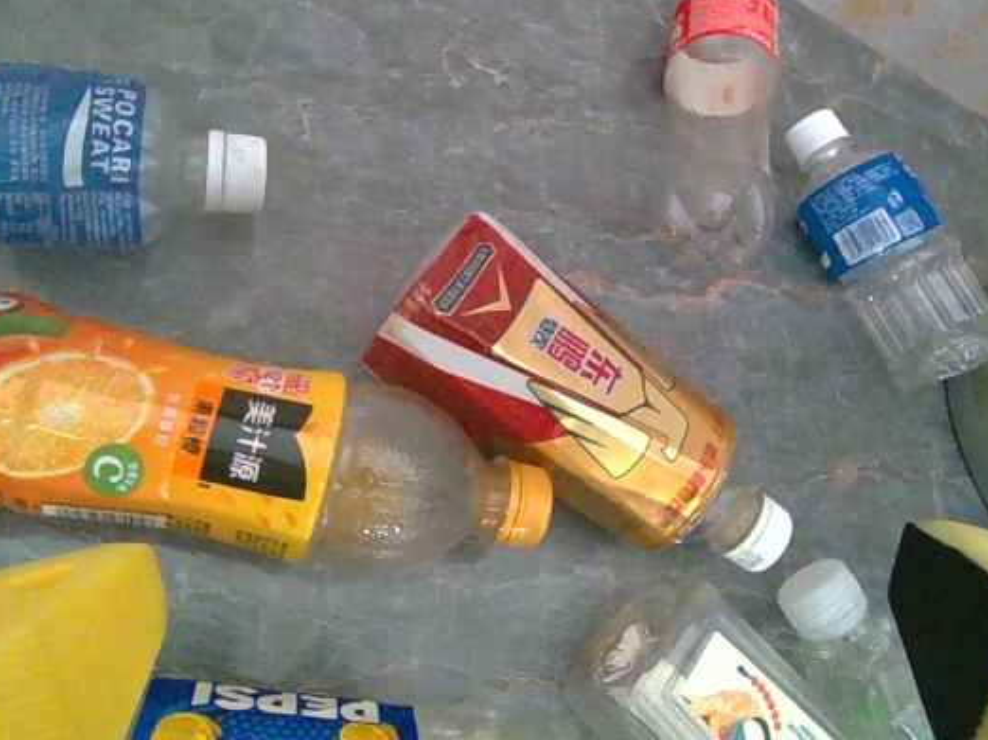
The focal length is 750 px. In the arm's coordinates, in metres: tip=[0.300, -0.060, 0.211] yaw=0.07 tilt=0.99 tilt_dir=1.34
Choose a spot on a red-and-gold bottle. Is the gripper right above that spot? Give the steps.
Red-and-gold bottle: at (564, 390)
Going straight down, the gripper lands at: (294, 626)
Gap right in the image ≈ 0.074 m
Gap up in the image ≈ 0.076 m
Image right, in the arm's axes = (cos(yaw), sin(yaw)) = (cos(0.07), sin(0.07)) = (0.998, 0.070)
Image up, in the arm's axes = (-sin(yaw), cos(yaw)) = (-0.070, 0.998)
Move = gap right × image right + gap up × image up = 0.074 × (0.998, 0.070) + 0.076 × (-0.070, 0.998) = (0.069, 0.081) m
Goal = tip + move = (0.300, -0.060) + (0.069, 0.081) = (0.369, 0.021) m
Length of the move = √(0.069² + 0.081²) = 0.106 m
Lined up (within 0.02 m)? 0.106 ≥ 0.02, so no
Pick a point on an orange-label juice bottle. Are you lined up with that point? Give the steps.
Orange-label juice bottle: at (203, 438)
Going straight down, the gripper lands at: (294, 626)
Gap right in the image ≈ -0.041 m
Gap up in the image ≈ 0.048 m
Image right, in the arm's axes = (cos(yaw), sin(yaw)) = (cos(0.07), sin(0.07)) = (0.998, 0.070)
Image up, in the arm's axes = (-sin(yaw), cos(yaw)) = (-0.070, 0.998)
Move = gap right × image right + gap up × image up = -0.041 × (0.998, 0.070) + 0.048 × (-0.070, 0.998) = (-0.044, 0.045) m
Goal = tip + move = (0.300, -0.060) + (-0.044, 0.045) = (0.256, -0.015) m
Length of the move = √((-0.044)² + 0.045²) = 0.063 m
Lined up (within 0.02 m)? 0.063 ≥ 0.02, so no
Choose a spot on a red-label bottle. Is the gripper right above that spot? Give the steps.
Red-label bottle: at (723, 78)
Going straight down, the gripper lands at: (294, 626)
Gap right in the image ≈ 0.188 m
Gap up in the image ≈ 0.278 m
Image right, in the arm's axes = (cos(yaw), sin(yaw)) = (cos(0.07), sin(0.07)) = (0.998, 0.070)
Image up, in the arm's axes = (-sin(yaw), cos(yaw)) = (-0.070, 0.998)
Move = gap right × image right + gap up × image up = 0.188 × (0.998, 0.070) + 0.278 × (-0.070, 0.998) = (0.168, 0.291) m
Goal = tip + move = (0.300, -0.060) + (0.168, 0.291) = (0.468, 0.231) m
Length of the move = √(0.168² + 0.291²) = 0.336 m
Lined up (within 0.02 m)? 0.336 ≥ 0.02, so no
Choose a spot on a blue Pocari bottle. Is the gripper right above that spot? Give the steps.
Blue Pocari bottle: at (89, 163)
Going straight down, the gripper lands at: (294, 626)
Gap right in the image ≈ -0.092 m
Gap up in the image ≈ 0.136 m
Image right, in the arm's axes = (cos(yaw), sin(yaw)) = (cos(0.07), sin(0.07)) = (0.998, 0.070)
Image up, in the arm's axes = (-sin(yaw), cos(yaw)) = (-0.070, 0.998)
Move = gap right × image right + gap up × image up = -0.092 × (0.998, 0.070) + 0.136 × (-0.070, 0.998) = (-0.101, 0.129) m
Goal = tip + move = (0.300, -0.060) + (-0.101, 0.129) = (0.199, 0.069) m
Length of the move = √((-0.101)² + 0.129²) = 0.164 m
Lined up (within 0.02 m)? 0.164 ≥ 0.02, so no
